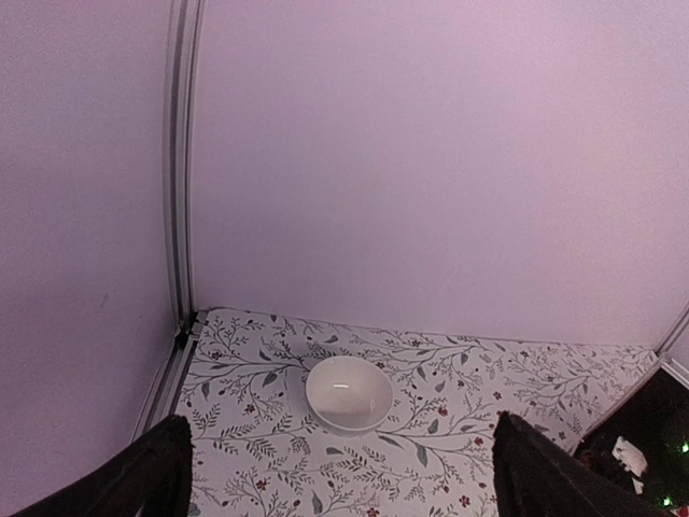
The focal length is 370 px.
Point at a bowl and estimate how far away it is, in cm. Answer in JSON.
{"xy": [348, 388], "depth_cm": 49.0}
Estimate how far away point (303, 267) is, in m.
0.58
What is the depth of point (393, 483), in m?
0.41
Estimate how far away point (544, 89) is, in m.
0.43
